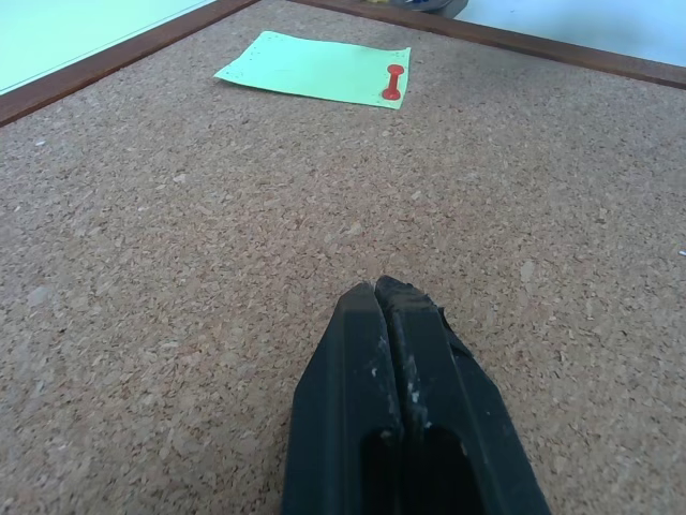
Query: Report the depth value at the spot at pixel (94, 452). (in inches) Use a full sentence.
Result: The distance from the camera to the spot at pixel (94, 452) is 3.3 in.
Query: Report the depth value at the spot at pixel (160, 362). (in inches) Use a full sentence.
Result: The distance from the camera to the spot at pixel (160, 362) is 3.7 in.
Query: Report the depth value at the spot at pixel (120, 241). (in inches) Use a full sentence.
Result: The distance from the camera to the spot at pixel (120, 241) is 4.6 in.
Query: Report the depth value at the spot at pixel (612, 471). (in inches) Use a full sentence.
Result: The distance from the camera to the spot at pixel (612, 471) is 3.2 in.
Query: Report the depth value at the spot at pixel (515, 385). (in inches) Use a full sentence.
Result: The distance from the camera to the spot at pixel (515, 385) is 3.6 in.
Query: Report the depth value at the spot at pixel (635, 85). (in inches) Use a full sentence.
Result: The distance from the camera to the spot at pixel (635, 85) is 7.2 in.
